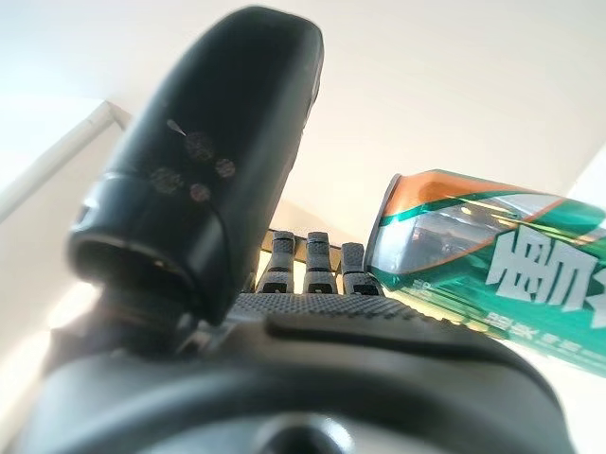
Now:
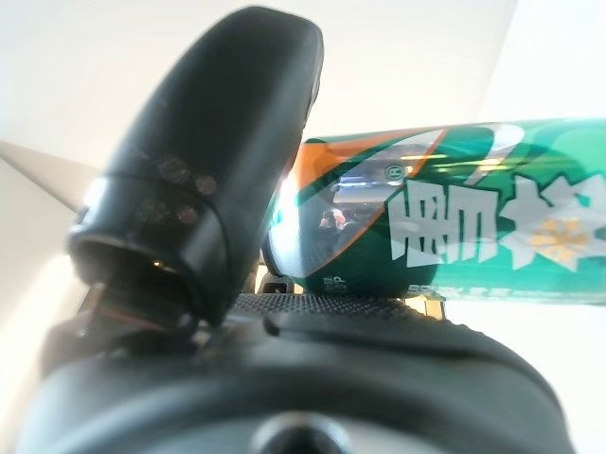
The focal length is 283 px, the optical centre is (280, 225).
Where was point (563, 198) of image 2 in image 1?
out of view
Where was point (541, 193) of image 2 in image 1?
out of view
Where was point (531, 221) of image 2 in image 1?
out of view
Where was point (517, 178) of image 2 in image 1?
out of view
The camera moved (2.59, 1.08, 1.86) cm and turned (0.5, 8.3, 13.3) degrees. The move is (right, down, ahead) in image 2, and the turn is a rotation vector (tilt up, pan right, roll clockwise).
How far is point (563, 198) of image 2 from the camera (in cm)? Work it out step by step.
Same point in image 1: out of view, so can't triangulate
Depth ≈ 6.6 cm
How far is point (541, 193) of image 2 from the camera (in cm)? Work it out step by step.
Same point in image 1: out of view, so can't triangulate
Depth ≈ 6.7 cm
